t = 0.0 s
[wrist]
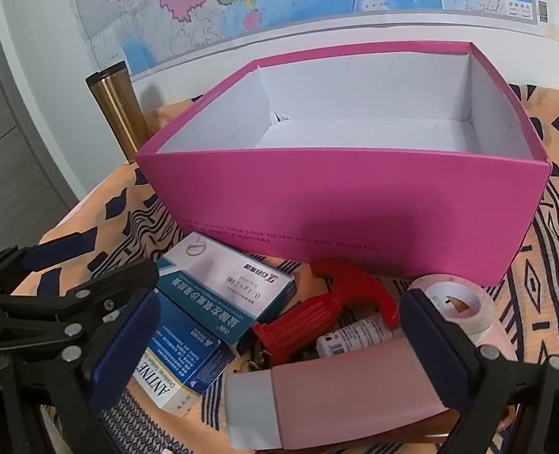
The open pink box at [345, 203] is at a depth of 15.8 cm.
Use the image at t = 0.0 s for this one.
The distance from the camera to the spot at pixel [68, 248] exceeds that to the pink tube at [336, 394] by 6.4 cm.
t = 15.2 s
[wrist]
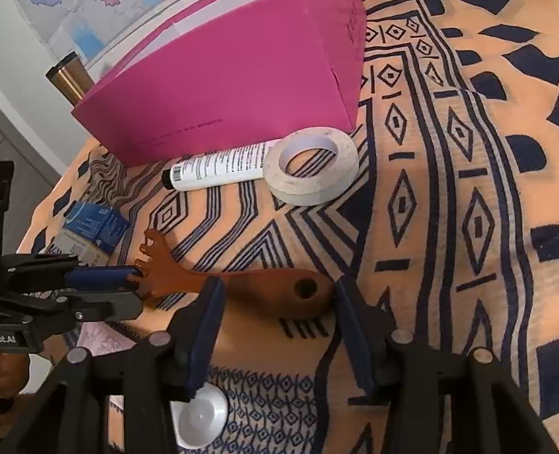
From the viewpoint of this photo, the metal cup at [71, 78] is 41.7 cm away.
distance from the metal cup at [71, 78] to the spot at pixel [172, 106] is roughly 45.2 cm
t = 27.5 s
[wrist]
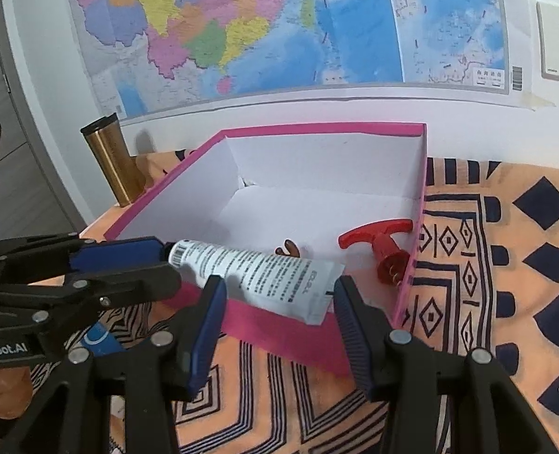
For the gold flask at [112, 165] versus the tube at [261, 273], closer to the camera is the tube.
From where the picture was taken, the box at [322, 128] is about 33.4 cm away.
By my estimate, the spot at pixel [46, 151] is 104.4 cm from the camera.
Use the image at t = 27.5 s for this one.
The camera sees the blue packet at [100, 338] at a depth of 25.6 cm.
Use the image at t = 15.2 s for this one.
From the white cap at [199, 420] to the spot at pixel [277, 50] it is 19.2 cm.
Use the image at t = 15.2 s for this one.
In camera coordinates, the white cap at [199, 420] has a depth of 10.0 cm.
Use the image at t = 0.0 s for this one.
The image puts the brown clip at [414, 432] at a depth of 11.3 cm.
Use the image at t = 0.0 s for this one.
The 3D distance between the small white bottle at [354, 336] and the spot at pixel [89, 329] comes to 13.2 cm.
